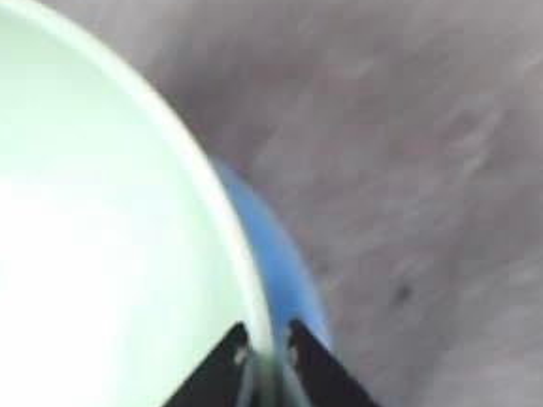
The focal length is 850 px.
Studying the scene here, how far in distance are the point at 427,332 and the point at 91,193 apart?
110 millimetres

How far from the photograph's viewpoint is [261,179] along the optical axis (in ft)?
0.84

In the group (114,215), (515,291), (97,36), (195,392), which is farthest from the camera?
(97,36)

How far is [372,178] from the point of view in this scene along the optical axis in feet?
0.82

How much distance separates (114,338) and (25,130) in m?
0.05

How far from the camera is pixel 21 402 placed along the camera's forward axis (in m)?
0.18

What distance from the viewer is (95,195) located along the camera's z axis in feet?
0.56

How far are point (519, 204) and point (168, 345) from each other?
4.57 inches

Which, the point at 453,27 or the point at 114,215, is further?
the point at 453,27

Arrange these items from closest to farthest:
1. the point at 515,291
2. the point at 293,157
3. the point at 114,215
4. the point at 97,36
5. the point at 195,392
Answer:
the point at 195,392, the point at 114,215, the point at 515,291, the point at 293,157, the point at 97,36

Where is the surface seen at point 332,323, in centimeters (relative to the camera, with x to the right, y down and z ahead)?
(1.7, 3.4, 24.3)

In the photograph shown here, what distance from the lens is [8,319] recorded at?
0.18 m

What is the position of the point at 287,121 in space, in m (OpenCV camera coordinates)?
(0.005, -0.025, 0.259)

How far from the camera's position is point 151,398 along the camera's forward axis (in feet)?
0.56

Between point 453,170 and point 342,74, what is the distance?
1.78 inches

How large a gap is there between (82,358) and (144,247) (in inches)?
1.11

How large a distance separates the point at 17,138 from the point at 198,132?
0.331 feet

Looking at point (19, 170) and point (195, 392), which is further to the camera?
point (19, 170)

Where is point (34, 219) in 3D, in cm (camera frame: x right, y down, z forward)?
(-4.9, 0.3, 17.6)

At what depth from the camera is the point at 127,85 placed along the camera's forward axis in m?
0.14

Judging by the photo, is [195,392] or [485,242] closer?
[195,392]

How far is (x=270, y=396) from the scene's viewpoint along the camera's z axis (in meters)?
0.12

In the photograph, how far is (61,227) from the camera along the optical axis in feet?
0.57
